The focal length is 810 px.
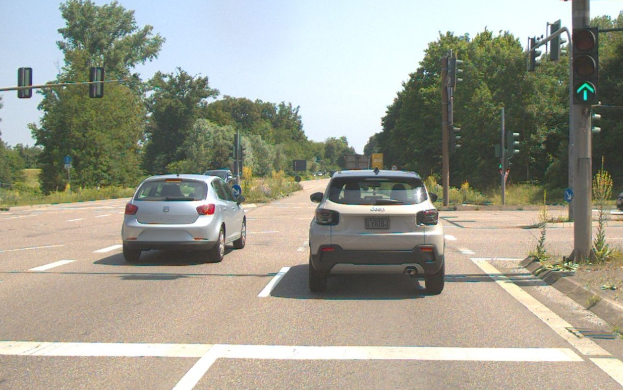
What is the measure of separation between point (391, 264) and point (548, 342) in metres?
2.69

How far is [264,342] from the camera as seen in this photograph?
750cm

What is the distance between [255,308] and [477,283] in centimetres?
358

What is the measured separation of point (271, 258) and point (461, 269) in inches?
139

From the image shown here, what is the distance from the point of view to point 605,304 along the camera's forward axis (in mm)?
8981

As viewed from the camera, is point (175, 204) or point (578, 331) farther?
point (175, 204)

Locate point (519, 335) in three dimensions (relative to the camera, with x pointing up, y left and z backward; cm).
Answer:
(-128, -199, -770)

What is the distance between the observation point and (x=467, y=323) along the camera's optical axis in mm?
8389

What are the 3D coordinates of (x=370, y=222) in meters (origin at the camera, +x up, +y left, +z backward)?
(-0.31, -0.72, -9.90)

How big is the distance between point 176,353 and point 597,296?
4.98m

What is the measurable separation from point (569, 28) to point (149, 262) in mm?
15443

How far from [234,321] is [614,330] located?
388cm

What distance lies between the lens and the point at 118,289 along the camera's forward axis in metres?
10.9

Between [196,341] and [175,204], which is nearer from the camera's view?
[196,341]

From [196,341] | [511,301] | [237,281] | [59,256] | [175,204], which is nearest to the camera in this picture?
[196,341]

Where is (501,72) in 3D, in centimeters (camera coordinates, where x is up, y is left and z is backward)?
(866, -1413, -5959)

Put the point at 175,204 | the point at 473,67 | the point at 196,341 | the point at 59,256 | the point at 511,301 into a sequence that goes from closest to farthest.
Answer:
1. the point at 196,341
2. the point at 511,301
3. the point at 175,204
4. the point at 59,256
5. the point at 473,67

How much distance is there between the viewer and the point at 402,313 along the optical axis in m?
8.98

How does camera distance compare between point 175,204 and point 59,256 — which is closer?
point 175,204

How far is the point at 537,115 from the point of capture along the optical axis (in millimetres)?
58296

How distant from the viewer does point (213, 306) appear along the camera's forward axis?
31.1 feet

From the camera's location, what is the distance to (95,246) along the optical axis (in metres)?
17.0

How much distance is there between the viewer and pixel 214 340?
759 cm
